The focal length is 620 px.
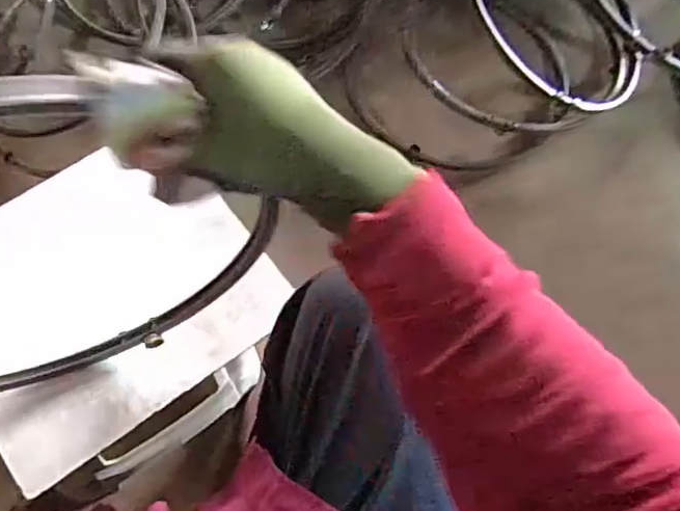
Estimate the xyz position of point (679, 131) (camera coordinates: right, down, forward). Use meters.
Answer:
(0.585, -0.220, 1.215)

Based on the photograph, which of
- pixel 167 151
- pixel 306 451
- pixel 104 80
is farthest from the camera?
pixel 306 451

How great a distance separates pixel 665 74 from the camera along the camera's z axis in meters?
1.200

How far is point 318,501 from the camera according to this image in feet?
1.533

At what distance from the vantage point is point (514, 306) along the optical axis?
0.286 meters

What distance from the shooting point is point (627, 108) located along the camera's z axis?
1.257 m

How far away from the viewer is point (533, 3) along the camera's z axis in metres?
1.242

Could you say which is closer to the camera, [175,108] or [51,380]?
[175,108]

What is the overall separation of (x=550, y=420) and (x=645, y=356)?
1261mm

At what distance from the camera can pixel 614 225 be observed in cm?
136.0

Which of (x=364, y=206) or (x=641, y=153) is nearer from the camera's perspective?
(x=364, y=206)

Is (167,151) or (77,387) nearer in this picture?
(167,151)

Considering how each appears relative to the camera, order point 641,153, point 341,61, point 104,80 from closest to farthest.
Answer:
point 104,80, point 341,61, point 641,153

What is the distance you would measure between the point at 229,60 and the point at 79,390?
1.253ft

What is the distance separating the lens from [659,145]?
124.0 centimetres

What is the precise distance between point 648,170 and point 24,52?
114.4 centimetres

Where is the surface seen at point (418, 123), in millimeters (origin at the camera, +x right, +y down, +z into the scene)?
(130, -234, 1134)

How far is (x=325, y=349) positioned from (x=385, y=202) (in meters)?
0.230

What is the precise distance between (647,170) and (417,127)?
0.455m

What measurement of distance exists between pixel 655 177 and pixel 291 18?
0.738m

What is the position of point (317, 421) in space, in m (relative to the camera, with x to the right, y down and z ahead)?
(-0.021, 0.129, 0.485)

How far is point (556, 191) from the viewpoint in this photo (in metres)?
1.384

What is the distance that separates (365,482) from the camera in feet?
1.527
